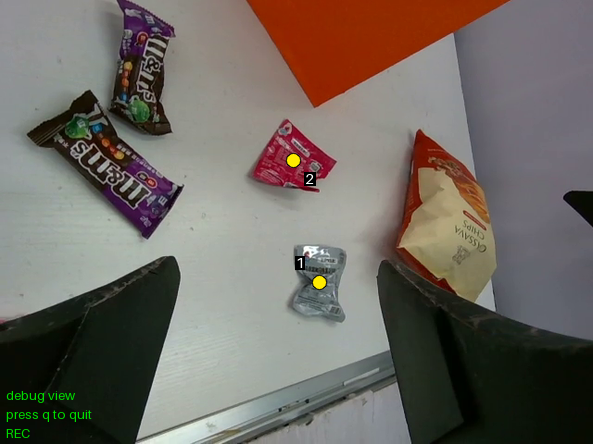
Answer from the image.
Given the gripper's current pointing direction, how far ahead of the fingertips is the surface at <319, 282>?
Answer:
15.0 cm ahead.
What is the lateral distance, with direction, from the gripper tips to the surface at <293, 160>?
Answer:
My estimate is 0.8 cm right.
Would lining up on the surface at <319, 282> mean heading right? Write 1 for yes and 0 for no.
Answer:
1
